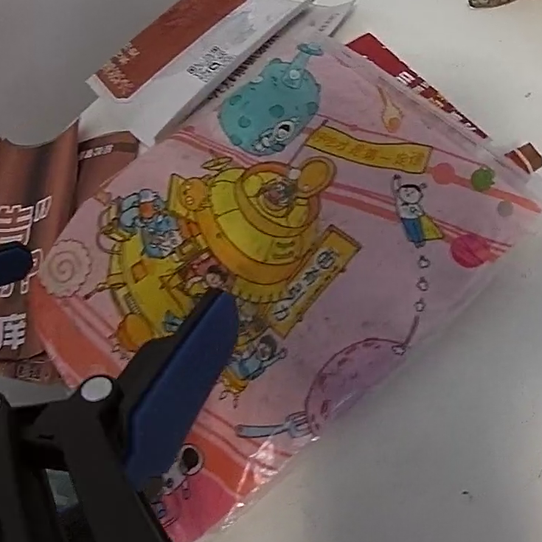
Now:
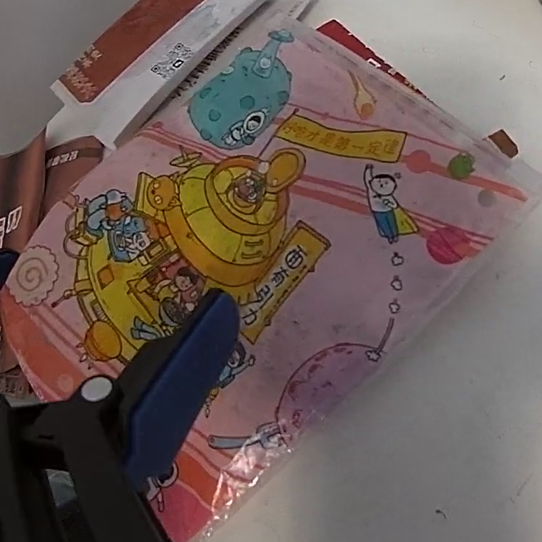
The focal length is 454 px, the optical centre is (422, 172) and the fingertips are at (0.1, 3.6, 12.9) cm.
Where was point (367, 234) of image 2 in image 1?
[396, 238]
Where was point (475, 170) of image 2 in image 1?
[495, 183]
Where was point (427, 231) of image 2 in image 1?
[451, 238]
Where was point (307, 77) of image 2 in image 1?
[335, 90]
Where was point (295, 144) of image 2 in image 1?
[325, 153]
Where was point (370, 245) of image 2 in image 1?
[398, 248]
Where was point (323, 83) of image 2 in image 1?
[351, 96]
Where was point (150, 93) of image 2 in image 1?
[187, 94]
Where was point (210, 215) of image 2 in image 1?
[240, 217]
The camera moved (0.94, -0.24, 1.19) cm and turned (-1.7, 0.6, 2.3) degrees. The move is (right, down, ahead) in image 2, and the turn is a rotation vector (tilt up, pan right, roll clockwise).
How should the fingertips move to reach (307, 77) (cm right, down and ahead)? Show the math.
In image 1: (335, 90)
Lens distortion: too large to triangulate
Depth by eye ≈ 16.5 cm
Right of the camera ≈ -4.3 cm
Down from the camera ≈ -3.6 cm
Offset = (right, down, depth) − fingertips = (-4.3, -3.6, 16.5) − (0.1, 3.6, 12.9) = (-4.4, -7.2, 3.6) cm
Between the fingers? no
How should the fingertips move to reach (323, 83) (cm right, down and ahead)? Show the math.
In image 1: (351, 96)
Lens distortion: too large to triangulate
Depth by eye ≈ 16.3 cm
Right of the camera ≈ -3.7 cm
Down from the camera ≈ -3.3 cm
Offset = (right, down, depth) − fingertips = (-3.7, -3.3, 16.3) − (0.1, 3.6, 12.9) = (-3.8, -6.9, 3.4) cm
Between the fingers? no
